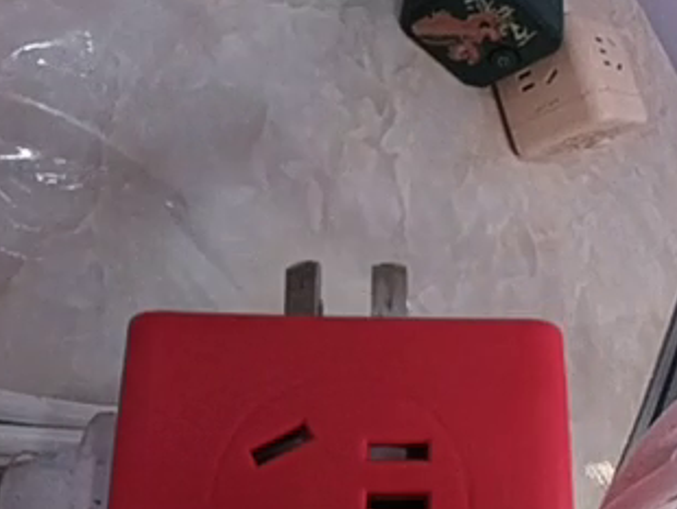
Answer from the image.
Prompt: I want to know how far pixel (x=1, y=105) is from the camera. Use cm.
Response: The camera depth at pixel (x=1, y=105) is 20.4 cm.

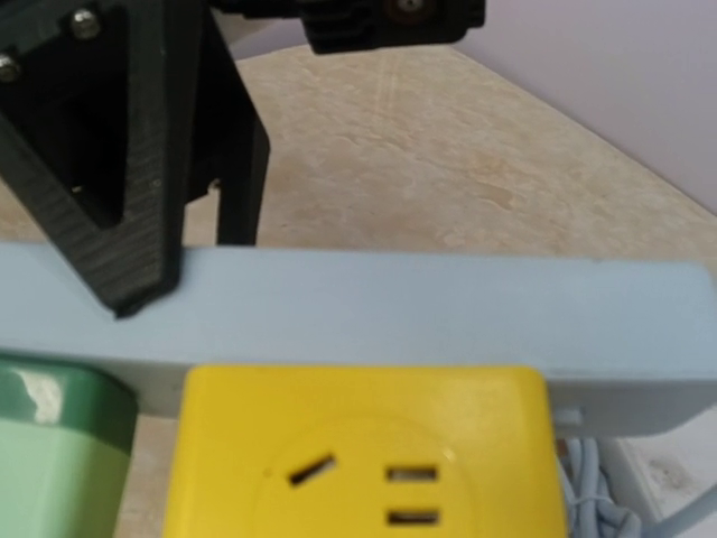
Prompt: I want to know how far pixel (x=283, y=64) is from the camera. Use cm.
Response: The camera depth at pixel (x=283, y=64) is 62.9 cm.

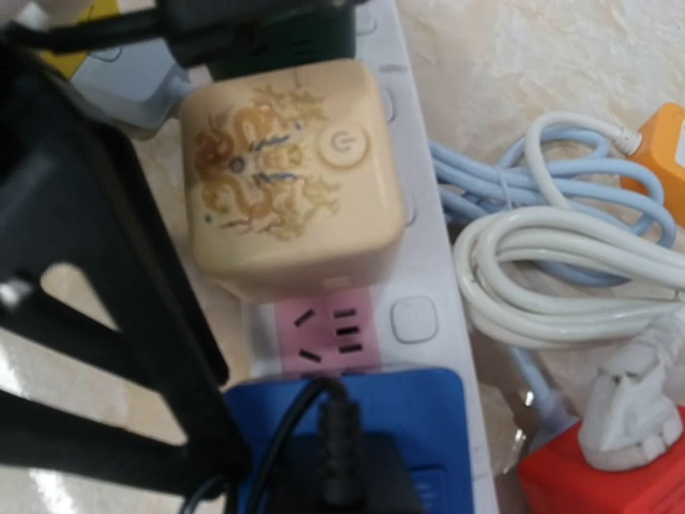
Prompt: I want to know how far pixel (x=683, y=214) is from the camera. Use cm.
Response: The camera depth at pixel (x=683, y=214) is 26.0 cm.

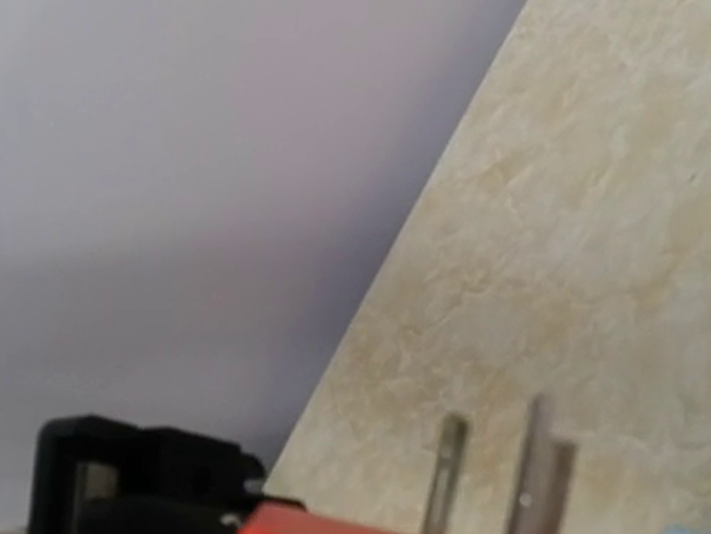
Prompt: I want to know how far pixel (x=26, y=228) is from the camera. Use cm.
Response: The camera depth at pixel (x=26, y=228) is 63.7 cm.

